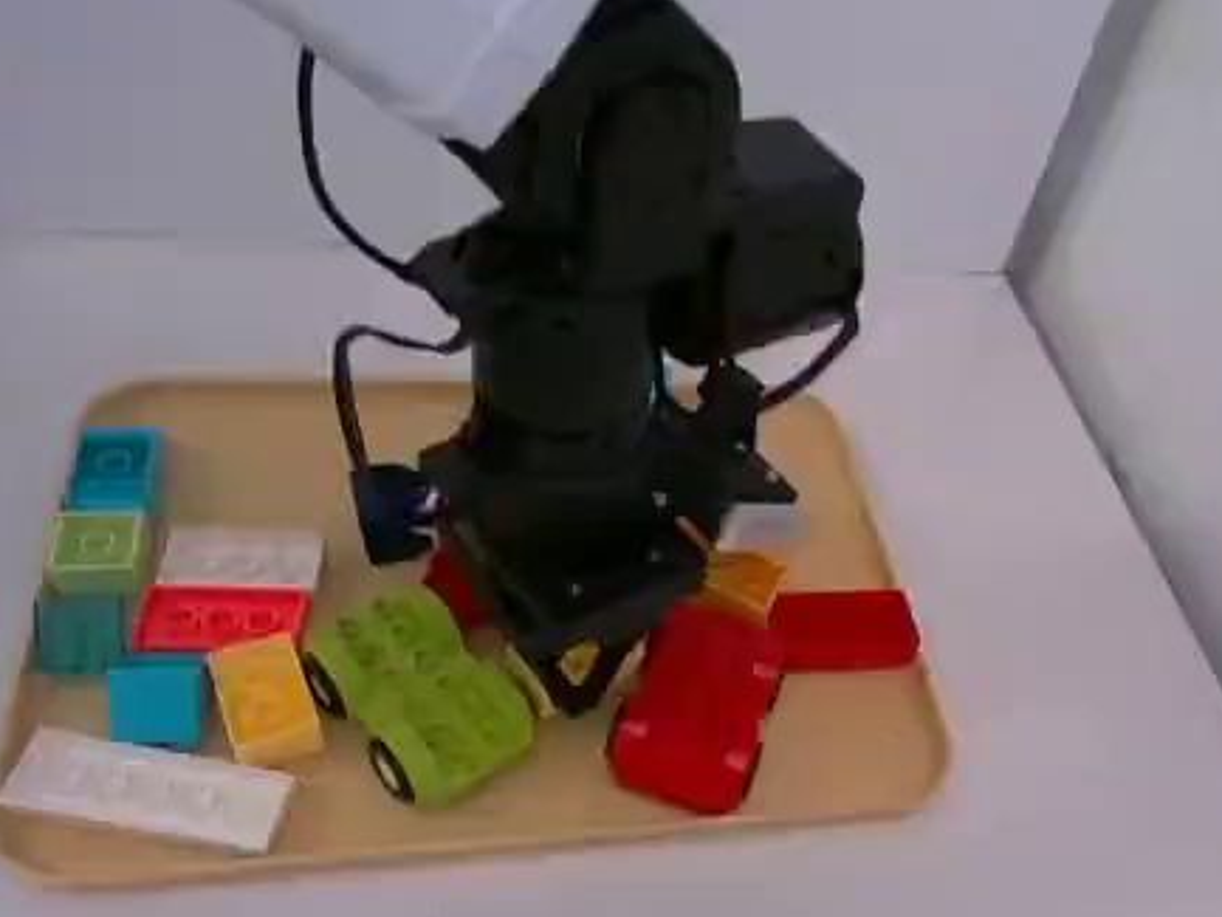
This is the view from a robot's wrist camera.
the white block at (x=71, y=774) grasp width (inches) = 1.2
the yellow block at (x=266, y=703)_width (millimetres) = 31
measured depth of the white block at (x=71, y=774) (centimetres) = 40.7
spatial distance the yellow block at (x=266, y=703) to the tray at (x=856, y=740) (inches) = 9.7
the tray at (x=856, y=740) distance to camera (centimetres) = 50.0
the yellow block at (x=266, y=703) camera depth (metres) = 0.432
